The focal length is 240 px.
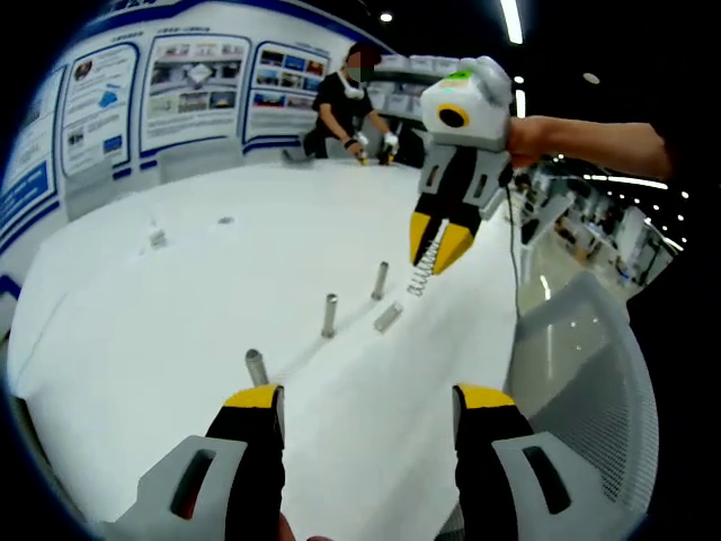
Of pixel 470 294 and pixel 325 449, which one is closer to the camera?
pixel 325 449

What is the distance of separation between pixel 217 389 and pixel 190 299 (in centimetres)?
14.9

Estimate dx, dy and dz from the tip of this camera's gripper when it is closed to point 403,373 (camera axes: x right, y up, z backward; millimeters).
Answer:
(41, -50, -132)

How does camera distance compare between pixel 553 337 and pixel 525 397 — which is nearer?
pixel 525 397

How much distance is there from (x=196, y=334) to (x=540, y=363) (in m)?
0.470

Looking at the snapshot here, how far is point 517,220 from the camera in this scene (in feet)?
3.153

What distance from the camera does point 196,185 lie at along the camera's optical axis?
0.670 metres

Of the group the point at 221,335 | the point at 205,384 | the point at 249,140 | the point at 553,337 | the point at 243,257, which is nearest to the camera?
the point at 205,384

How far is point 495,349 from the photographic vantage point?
0.970 ft

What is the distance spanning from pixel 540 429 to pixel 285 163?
1.329 meters

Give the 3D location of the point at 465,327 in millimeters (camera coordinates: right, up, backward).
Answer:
(151, -76, -328)

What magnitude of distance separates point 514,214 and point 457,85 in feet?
3.467

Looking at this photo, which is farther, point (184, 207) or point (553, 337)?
point (184, 207)

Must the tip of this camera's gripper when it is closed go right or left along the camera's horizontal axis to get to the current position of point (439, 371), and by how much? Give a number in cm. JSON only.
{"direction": "right", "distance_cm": 8.6}

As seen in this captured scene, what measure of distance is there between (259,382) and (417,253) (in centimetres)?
18.5

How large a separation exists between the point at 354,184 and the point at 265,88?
1.835 m

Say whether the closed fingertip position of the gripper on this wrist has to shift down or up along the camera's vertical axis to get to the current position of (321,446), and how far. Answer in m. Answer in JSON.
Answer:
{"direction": "down", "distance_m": 0.089}

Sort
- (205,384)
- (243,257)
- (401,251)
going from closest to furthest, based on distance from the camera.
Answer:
(205,384) < (243,257) < (401,251)

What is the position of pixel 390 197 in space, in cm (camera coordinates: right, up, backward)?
(9.3, 28.0, -82.2)

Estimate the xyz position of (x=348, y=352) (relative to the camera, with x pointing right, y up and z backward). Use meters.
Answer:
(-0.018, -0.086, -0.260)

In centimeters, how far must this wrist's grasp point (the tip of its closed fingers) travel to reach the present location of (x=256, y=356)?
10.3

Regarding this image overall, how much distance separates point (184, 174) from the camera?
74.0 cm

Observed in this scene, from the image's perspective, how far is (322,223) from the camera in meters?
0.527

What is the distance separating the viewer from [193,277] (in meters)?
0.299

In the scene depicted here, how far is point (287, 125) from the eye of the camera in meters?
2.085

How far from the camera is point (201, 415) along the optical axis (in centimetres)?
15.6

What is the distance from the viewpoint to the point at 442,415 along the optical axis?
20.9 cm
